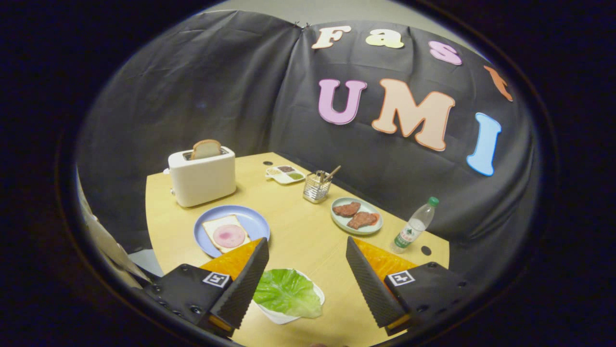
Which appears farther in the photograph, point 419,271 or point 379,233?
point 379,233

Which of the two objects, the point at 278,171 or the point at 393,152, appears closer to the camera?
the point at 393,152

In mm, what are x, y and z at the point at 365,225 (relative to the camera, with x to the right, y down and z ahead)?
(188, 187, 521)

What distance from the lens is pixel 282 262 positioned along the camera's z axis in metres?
0.334

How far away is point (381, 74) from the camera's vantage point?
54.1 cm

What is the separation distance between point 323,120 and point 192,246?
2.901 ft

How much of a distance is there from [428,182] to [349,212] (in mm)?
399

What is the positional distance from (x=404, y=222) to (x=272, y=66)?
4.192 feet

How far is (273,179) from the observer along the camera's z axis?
2.377 ft

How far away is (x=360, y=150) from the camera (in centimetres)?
76.0

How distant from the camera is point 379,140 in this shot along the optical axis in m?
0.674

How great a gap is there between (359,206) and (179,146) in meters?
0.981

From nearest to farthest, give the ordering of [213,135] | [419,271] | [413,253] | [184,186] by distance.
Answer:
[419,271] < [184,186] < [413,253] < [213,135]

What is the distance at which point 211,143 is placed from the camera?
389 mm

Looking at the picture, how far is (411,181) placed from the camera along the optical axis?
623 mm

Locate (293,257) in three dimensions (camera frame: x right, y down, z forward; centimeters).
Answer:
(-4.7, 23.0, 35.9)

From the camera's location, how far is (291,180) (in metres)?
0.718

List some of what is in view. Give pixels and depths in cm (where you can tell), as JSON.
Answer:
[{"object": "ham slice", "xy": [229, 236], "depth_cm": 33.1}, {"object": "leafy greens", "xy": [287, 293]}, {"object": "blue plate", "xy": [252, 223], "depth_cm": 41.8}, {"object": "wooden table", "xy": [299, 231], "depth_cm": 45.8}, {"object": "toaster", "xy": [201, 176], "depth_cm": 38.6}, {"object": "white tray", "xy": [278, 315]}]
